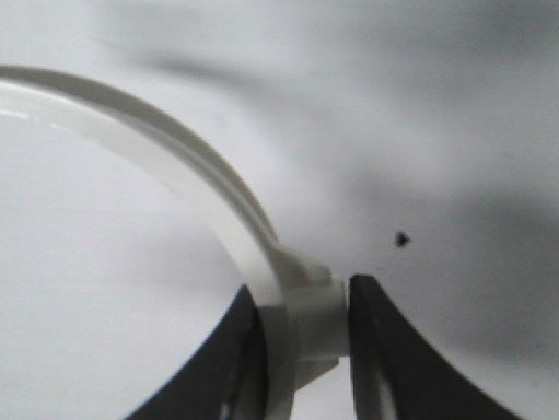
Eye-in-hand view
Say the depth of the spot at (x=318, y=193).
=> 6.9 inches
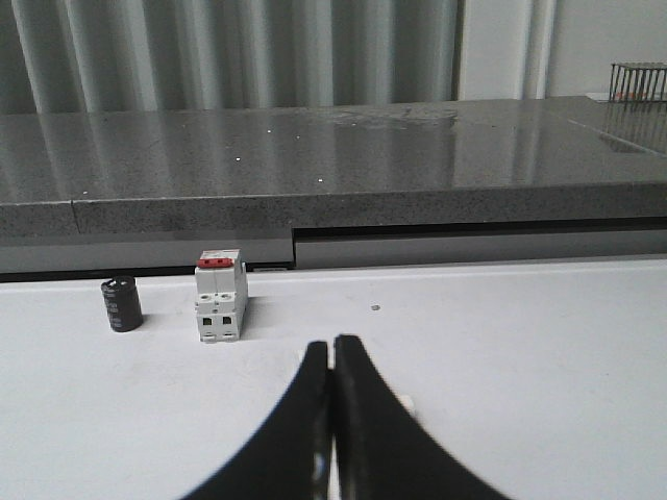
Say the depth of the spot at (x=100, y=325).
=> 19.7 inches
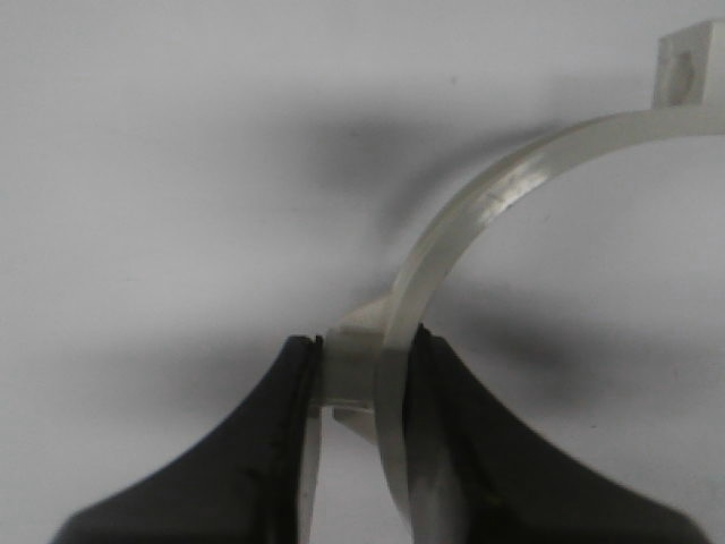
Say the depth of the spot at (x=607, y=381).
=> 7.1 inches
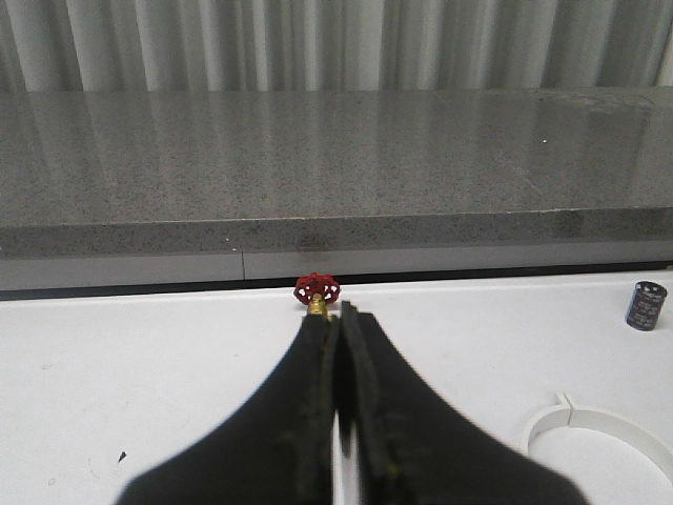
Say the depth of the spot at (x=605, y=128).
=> 34.5 inches
